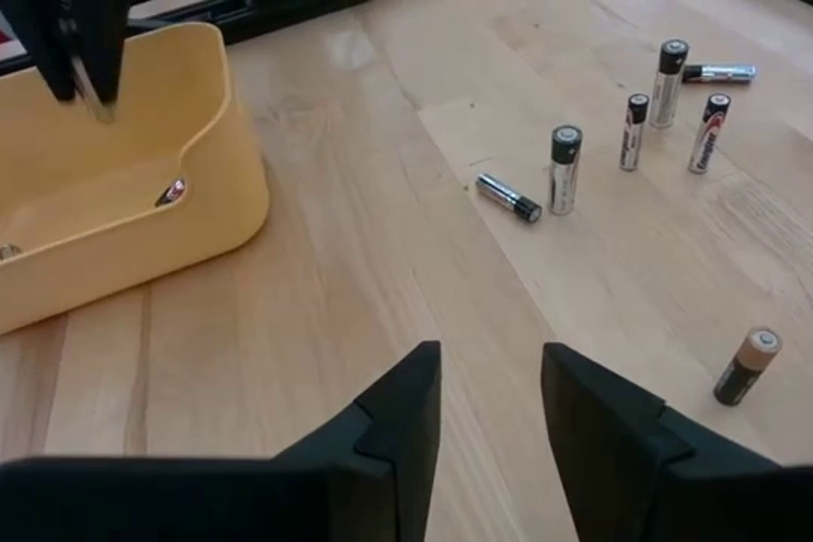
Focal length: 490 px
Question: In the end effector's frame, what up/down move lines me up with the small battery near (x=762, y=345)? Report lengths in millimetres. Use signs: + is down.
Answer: 23

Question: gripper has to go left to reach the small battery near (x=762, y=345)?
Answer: No

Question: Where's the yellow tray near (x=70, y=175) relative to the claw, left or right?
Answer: left

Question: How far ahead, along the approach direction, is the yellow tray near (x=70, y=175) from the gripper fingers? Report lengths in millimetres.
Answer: 233

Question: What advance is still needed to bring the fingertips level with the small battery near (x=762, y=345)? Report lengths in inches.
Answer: 1.7

